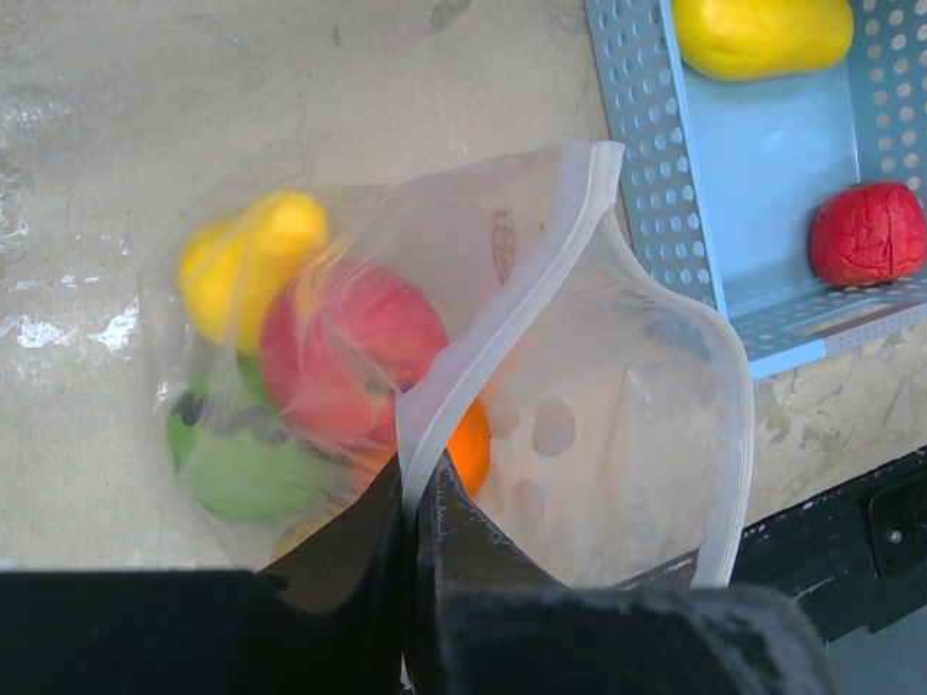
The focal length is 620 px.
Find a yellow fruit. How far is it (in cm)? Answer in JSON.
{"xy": [751, 39], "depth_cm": 34.8}
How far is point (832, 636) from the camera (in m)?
0.468
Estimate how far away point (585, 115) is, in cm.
37.6
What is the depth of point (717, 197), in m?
0.405
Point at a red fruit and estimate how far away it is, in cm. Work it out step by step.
Pixel: (869, 245)
Opposite edges: (861, 186), (875, 281)
Size in pixels = sqrt((875 - 861)^2 + (281 - 186)^2) = 96 px
True size ≈ 6.0 cm
Depth = focal length * true size / size in pixels = 620 * 6.0 / 96 = 38.8 cm
